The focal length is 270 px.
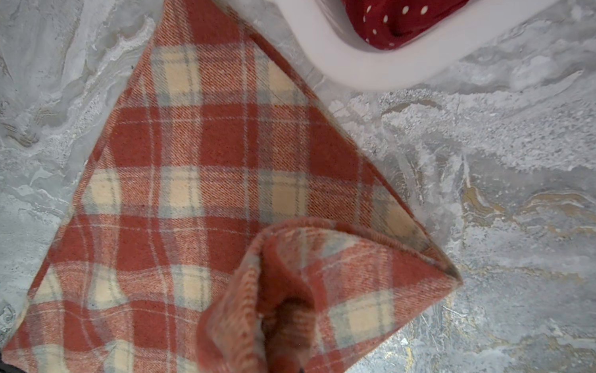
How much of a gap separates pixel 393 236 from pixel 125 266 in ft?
0.81

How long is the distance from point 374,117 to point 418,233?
0.09m

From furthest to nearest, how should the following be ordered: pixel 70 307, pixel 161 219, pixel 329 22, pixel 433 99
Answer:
pixel 70 307, pixel 161 219, pixel 433 99, pixel 329 22

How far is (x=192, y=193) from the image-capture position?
0.744ft

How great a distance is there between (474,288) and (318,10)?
0.21 m

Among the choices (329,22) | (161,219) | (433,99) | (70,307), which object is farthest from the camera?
(70,307)

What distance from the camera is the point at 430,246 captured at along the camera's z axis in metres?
0.21

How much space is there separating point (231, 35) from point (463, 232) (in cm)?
23.1

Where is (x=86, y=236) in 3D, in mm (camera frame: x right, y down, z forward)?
(-215, 47, 250)

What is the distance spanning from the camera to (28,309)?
270 millimetres

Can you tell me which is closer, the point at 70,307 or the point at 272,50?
the point at 272,50

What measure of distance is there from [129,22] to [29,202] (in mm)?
229

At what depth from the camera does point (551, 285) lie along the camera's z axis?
0.671ft

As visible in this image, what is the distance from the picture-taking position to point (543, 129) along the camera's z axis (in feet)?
0.65

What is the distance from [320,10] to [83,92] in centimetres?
27.1

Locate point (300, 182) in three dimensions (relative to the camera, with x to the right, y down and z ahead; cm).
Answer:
(0.1, -0.2, 22.0)

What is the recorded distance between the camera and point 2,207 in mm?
294

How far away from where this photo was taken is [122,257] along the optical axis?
24.4 centimetres

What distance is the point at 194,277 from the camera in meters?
0.24

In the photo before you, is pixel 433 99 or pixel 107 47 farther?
pixel 107 47

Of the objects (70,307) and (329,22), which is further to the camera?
(70,307)

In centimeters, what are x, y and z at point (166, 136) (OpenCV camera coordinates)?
(-11.8, -4.1, 23.0)

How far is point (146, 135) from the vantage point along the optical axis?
0.759ft
